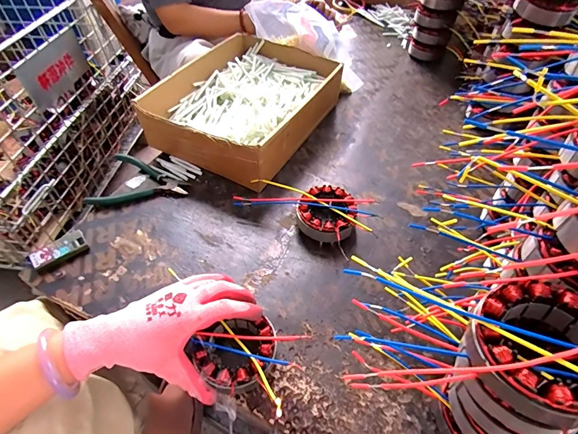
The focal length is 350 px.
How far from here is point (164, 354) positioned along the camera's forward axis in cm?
33.6

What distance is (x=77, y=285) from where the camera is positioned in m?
0.45

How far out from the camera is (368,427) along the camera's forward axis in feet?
1.16

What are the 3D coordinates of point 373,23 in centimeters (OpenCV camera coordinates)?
(23.6, -54.2, 99.1)

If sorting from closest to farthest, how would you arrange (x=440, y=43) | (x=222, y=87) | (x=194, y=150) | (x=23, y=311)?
(x=23, y=311)
(x=194, y=150)
(x=222, y=87)
(x=440, y=43)

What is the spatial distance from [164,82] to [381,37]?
2.082 ft

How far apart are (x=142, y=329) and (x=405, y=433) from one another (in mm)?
277

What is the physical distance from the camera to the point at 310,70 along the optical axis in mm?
699

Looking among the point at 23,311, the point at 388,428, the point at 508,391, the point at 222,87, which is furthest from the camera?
the point at 222,87

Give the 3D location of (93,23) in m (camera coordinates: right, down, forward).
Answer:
(-0.607, -0.599, 1.096)

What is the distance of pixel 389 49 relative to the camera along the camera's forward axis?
91.6 centimetres

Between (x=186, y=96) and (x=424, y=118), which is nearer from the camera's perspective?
(x=186, y=96)

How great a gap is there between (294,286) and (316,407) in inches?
5.69

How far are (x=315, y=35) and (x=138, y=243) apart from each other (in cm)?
54.0

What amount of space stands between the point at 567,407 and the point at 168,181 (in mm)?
527

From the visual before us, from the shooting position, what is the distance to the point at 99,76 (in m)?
1.14

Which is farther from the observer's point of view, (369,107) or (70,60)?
(70,60)

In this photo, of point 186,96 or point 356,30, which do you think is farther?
point 356,30

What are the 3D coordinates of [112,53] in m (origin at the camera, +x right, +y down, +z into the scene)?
(-0.586, -0.543, 1.175)

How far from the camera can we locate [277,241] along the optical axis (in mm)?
501

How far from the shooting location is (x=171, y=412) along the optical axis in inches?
25.94

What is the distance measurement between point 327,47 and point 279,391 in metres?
0.62

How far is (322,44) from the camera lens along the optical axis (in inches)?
28.95
